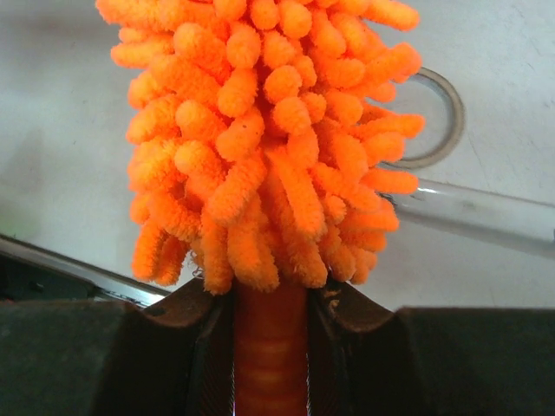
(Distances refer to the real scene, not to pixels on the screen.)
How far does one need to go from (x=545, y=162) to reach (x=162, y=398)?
33.4cm

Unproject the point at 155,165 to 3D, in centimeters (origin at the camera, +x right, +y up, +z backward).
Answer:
(-3.1, 1.2, -8.8)

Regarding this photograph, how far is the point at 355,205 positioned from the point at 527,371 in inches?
2.63

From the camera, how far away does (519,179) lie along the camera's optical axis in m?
0.28

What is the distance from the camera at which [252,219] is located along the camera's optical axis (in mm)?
88

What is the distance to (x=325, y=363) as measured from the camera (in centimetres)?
6.2

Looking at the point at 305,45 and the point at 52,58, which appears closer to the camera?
the point at 305,45

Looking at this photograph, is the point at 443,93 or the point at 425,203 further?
the point at 443,93

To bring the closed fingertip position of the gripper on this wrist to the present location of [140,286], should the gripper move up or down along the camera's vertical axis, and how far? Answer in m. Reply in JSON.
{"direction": "down", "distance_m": 0.044}

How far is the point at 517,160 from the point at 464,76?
3.30 inches

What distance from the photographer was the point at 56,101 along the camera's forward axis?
317 mm

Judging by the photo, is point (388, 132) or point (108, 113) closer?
point (388, 132)

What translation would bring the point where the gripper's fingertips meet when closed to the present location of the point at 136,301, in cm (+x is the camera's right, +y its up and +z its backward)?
(-11.2, -5.6, -12.9)

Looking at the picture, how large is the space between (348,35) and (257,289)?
0.07 m

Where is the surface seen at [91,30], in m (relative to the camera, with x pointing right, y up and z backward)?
(-0.178, 0.174, -0.326)

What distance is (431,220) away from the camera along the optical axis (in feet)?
0.89

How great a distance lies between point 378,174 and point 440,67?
25.4cm

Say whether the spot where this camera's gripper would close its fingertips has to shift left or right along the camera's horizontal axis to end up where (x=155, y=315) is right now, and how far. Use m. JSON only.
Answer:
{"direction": "left", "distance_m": 0.023}

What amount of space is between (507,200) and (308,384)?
9.68 inches

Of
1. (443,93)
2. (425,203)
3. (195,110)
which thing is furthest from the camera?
(443,93)

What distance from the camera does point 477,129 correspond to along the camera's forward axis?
285 mm

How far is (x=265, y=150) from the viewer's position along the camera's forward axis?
0.09m

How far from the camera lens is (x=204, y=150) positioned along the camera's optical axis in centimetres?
8.5

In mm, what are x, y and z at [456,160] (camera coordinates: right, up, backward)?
(149, 42, -282)

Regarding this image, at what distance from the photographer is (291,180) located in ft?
0.29

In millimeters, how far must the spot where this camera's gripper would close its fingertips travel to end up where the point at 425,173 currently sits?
188

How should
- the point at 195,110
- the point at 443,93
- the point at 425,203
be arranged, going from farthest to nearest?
the point at 443,93, the point at 425,203, the point at 195,110
